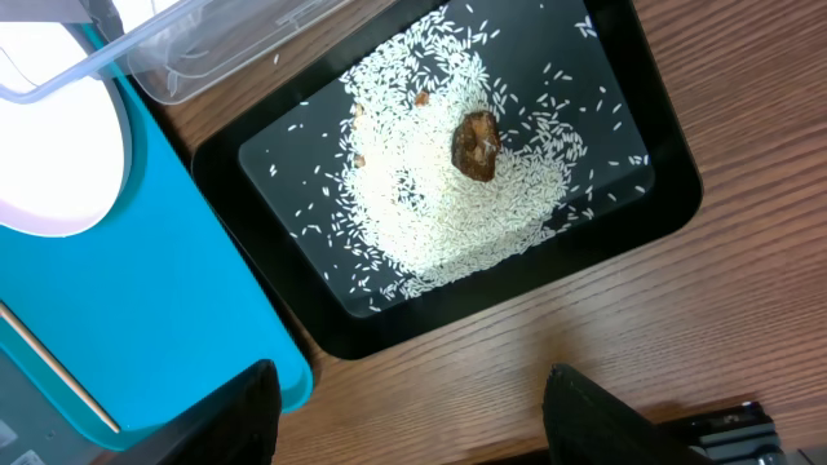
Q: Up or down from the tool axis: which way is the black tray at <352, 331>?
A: The gripper should go down.
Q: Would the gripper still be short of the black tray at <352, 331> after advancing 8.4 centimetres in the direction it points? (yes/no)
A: yes
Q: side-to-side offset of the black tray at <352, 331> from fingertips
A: My estimate is 4.8 centimetres to the left.
